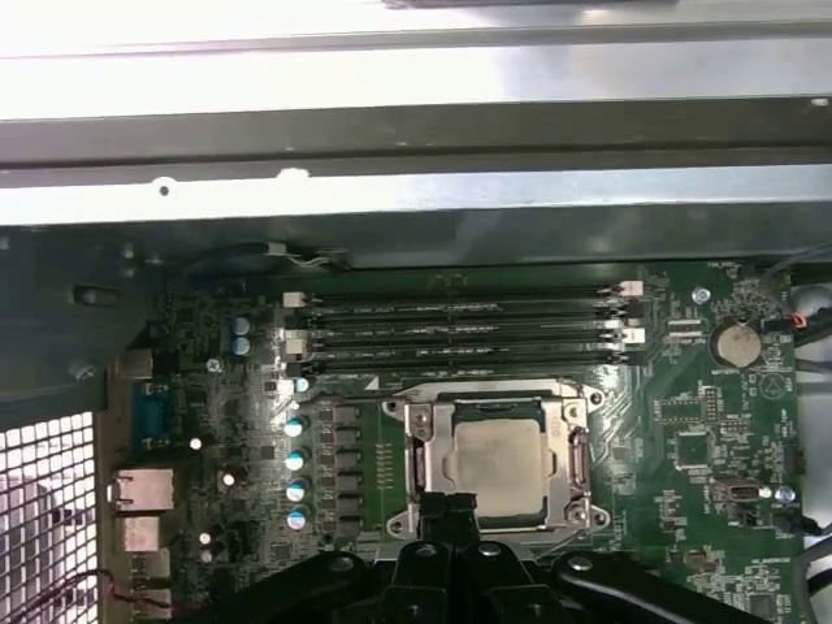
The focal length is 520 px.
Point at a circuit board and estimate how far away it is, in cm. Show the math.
Pixel: (310, 390)
Edge pixels: (139, 442), (797, 442)
Size in pixels = 797 - 139 = 658 px
Actual size ≈ 30.3 cm
Distance = focal length * actual size / size in pixels = 520 * 30.3 / 658 = 23.9 cm
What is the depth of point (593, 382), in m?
0.239
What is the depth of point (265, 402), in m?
0.238
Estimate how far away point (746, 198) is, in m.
0.092
